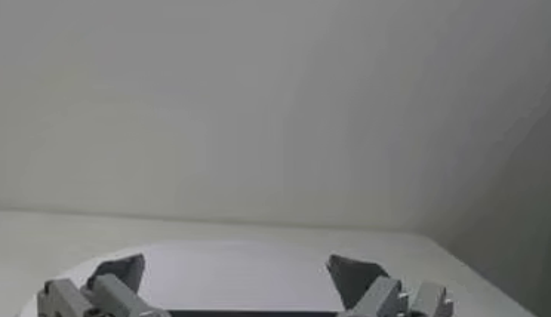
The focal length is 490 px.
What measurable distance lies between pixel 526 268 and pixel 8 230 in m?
0.719

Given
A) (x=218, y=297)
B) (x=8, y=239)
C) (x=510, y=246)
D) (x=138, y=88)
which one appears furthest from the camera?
(x=510, y=246)

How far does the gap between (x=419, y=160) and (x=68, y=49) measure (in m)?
0.503

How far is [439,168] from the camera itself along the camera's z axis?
0.707 metres

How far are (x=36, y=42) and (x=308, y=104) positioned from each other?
0.375 metres

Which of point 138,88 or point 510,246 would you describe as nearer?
point 138,88

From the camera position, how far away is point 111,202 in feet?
2.160

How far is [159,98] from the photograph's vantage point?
0.641 metres

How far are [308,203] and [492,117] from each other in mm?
277

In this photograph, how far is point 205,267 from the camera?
48.0 centimetres

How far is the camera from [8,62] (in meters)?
0.608

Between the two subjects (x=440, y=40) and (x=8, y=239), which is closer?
(x=8, y=239)

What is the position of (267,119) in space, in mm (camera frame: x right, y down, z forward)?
(-13, -54, 664)

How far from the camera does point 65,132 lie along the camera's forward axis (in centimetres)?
63.3

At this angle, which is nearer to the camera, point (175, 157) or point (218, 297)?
point (218, 297)

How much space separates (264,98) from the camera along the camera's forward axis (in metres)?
0.658

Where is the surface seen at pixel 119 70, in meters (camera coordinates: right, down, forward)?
(-0.210, -0.118, 0.627)

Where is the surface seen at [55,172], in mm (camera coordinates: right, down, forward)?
(-306, 20, 641)

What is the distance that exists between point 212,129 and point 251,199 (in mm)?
112

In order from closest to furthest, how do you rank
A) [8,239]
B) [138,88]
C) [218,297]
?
[218,297], [8,239], [138,88]

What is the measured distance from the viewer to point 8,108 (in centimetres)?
61.8

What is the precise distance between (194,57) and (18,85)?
24.2 cm

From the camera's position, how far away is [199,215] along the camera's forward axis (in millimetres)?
676
